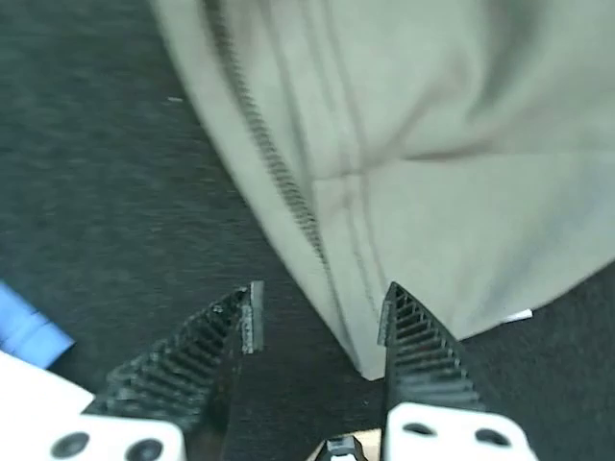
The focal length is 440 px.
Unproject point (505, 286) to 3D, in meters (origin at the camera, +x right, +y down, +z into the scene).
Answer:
(0.081, 0.024, 0.171)

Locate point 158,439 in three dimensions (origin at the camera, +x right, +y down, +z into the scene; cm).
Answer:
(-2.2, 3.5, 7.1)

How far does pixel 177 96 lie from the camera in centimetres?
14.2

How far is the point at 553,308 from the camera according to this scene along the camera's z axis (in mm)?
176

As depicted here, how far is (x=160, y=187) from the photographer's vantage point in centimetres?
15.4

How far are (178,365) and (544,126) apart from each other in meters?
0.141

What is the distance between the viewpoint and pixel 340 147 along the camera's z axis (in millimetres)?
149

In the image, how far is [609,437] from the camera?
0.688 feet

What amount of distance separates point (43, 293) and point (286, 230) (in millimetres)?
98

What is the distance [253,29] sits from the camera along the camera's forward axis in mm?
136

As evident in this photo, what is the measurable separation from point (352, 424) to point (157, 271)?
0.112m

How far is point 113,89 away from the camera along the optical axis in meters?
0.141

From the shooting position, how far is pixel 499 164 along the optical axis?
0.158 m

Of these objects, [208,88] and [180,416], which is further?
[208,88]

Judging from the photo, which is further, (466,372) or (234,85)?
(234,85)

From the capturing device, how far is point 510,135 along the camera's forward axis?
0.153 m

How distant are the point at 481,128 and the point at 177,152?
104 mm

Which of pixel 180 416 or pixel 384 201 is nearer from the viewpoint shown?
pixel 180 416

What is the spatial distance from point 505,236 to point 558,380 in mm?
81

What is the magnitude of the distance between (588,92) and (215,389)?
148mm

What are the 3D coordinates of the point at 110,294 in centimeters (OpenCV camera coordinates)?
(-7.3, 2.7, 17.1)
